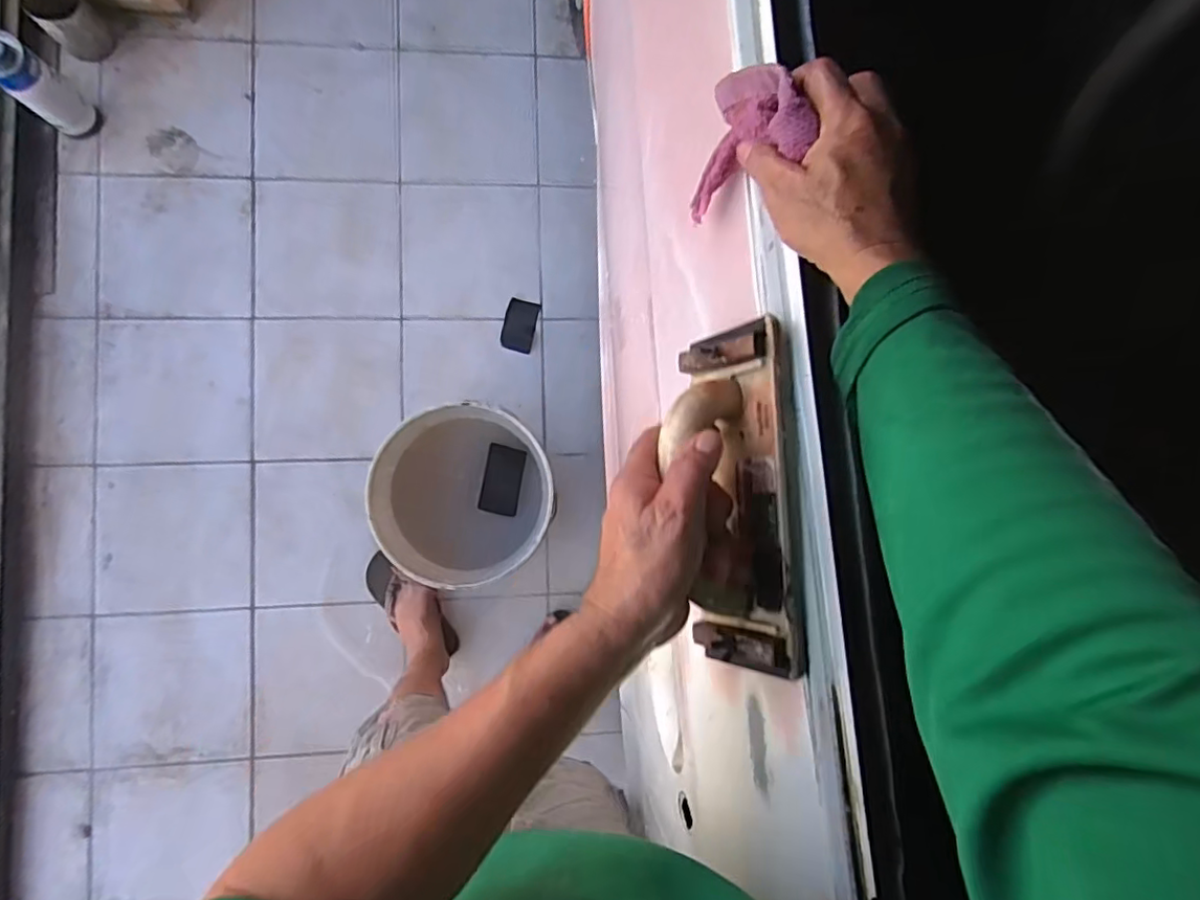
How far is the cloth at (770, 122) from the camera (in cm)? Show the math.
Edge pixels: (689, 206), (819, 128)
Real span ≈ 10.1 cm
Apparent span = √((819 - 689)² + (206 - 128)²) = 152 px
Focal length ≈ 620 px
Distance from the camera = focal length · real span / apparent span = 620 · 10.1 / 152 = 41.2 cm
